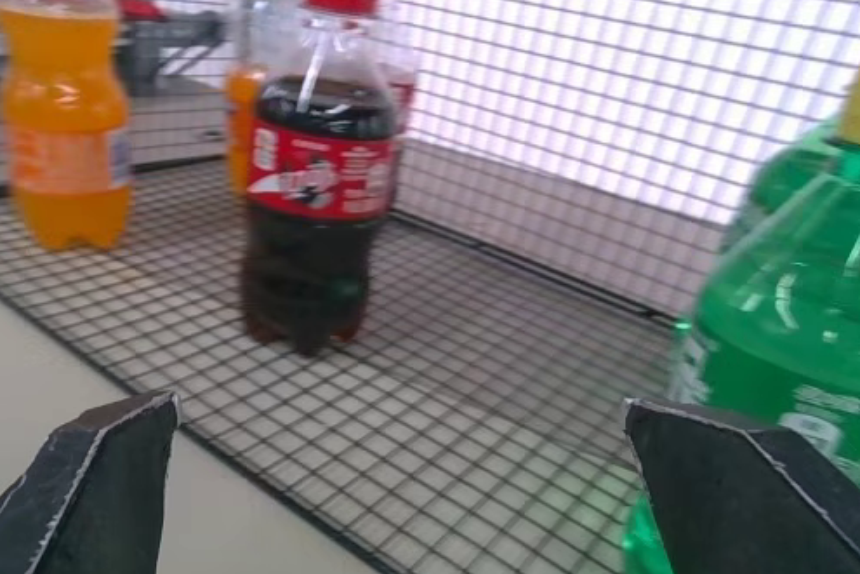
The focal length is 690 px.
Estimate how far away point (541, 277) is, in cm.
43.0
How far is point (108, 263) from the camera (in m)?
0.373
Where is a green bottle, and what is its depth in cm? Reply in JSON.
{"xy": [800, 338], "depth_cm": 15.3}
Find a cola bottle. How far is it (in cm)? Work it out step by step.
Pixel: (325, 120)
Edges: (252, 150), (389, 164)
Size in pixels = √((389 - 252)² + (164 - 150)²) = 138 px
Real size ≈ 5.7 cm
Depth = focal length × real size / size in pixels = 690 × 5.7 / 138 = 28.5 cm
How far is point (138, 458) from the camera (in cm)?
8.5
